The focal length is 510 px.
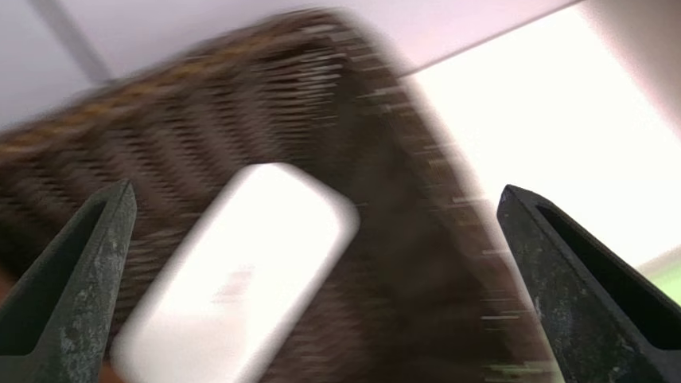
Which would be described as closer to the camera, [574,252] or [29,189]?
[574,252]

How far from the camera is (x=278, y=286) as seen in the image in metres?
0.236

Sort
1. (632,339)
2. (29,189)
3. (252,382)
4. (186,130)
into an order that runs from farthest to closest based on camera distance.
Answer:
(252,382), (186,130), (29,189), (632,339)

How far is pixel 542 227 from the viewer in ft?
0.365

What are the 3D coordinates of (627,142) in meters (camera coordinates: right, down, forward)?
(0.172, -0.029, 0.335)

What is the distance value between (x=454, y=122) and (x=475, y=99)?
2.2 cm

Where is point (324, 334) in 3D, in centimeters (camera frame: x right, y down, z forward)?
(-0.9, 7.8, 27.9)

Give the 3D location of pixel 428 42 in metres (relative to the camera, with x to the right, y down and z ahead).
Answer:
(0.052, -0.090, 0.323)

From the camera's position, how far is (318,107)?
0.255m

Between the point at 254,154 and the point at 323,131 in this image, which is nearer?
the point at 323,131

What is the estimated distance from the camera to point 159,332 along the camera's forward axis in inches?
8.90

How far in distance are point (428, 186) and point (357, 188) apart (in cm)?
5.6

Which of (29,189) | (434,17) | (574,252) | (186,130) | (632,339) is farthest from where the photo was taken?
(434,17)

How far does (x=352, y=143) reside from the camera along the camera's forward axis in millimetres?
244

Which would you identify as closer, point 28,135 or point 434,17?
point 28,135

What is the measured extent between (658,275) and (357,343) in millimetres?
171

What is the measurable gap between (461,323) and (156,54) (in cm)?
16.9

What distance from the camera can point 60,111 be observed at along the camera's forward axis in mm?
203

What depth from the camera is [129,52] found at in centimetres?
20.3

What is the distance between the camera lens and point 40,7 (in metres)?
0.165

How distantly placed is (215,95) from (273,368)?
0.147 meters

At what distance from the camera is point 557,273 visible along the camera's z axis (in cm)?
10.5

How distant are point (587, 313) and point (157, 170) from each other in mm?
213
